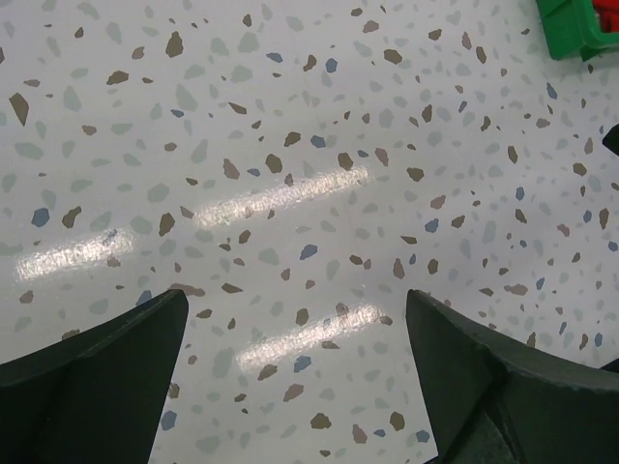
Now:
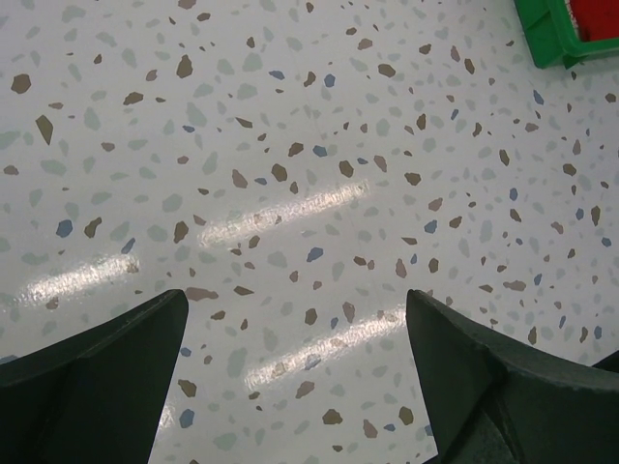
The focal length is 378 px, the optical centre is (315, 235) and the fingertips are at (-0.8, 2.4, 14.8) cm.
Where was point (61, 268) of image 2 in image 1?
[36, 260]
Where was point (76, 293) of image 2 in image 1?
[53, 287]
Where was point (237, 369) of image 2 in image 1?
[223, 370]
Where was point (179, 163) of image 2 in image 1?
[166, 150]
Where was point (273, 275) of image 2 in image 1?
[263, 272]
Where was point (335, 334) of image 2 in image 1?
[327, 337]
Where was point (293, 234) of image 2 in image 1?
[286, 229]
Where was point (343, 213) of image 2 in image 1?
[340, 208]
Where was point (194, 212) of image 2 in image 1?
[182, 203]
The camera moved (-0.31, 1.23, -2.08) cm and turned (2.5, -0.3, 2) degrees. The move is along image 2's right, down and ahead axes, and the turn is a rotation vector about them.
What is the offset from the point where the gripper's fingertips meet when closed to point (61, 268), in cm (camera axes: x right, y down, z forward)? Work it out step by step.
Same point in image 1: (36, 260)
Lens distortion: small
Without the rotation = (36, 260) rotated by (-2.5, 0.3, -2) degrees = (39, 286)
Disparity in x = 39 − 61 = -22 px
Pixels from centre = 39 − 315 = -276 px
Depth = (focal length × move right − pixels from centre × move ahead) / disparity = (378 × (-0.31) − (-276) × (-2.08)) / (-22) = (-117.18 − 574.08) / (-22) = -691.26 / (-22) = 31.4 cm
Right of the camera ≈ -21.4 cm
Down from the camera ≈ 2.8 cm
From the fingertips = (right, down, depth) − fingertips = (-21.4, 2.8, 31.4) − (-0.8, 2.4, 14.8) = (-20.6, 0.4, 16.6) cm
Between the fingers? no
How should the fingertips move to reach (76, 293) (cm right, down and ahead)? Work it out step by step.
Same point in image 1: (53, 287)
Lens distortion: small
Without the rotation = (53, 287) rotated by (-2.5, 0.3, -2) degrees = (56, 313)
Disparity in x = 56 − 76 = -20 px
Pixels from centre = 56 − 315 = -259 px
Depth = (focal length × move right − pixels from centre × move ahead) / disparity = (378 × (-0.31) − (-259) × (-2.08)) / (-20) = (-117.18 − 538.72) / (-20) = -655.9 / (-20) = 32.8 cm
Right of the camera ≈ -21.0 cm
Down from the camera ≈ 5.1 cm
From the fingertips = (right, down, depth) − fingertips = (-21.0, 5.1, 32.8) − (-0.8, 2.4, 14.8) = (-20.2, 2.7, 18.0) cm
Between the fingers? no
